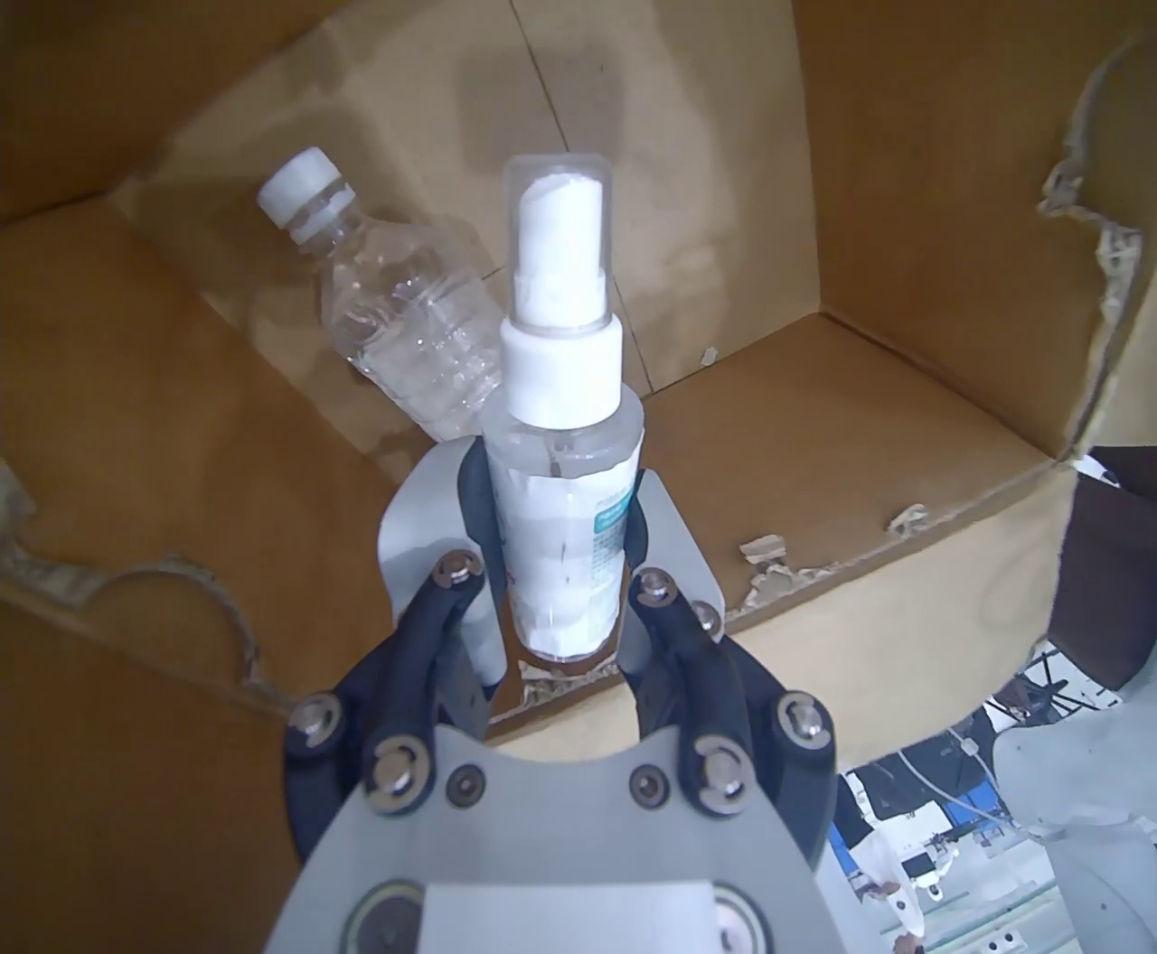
To pick up the bottle near 564,422, how wide is it across?
Answer: 3.8 cm
Quick one: depth of the large brown cardboard box near 829,180?
Answer: 20.6 cm
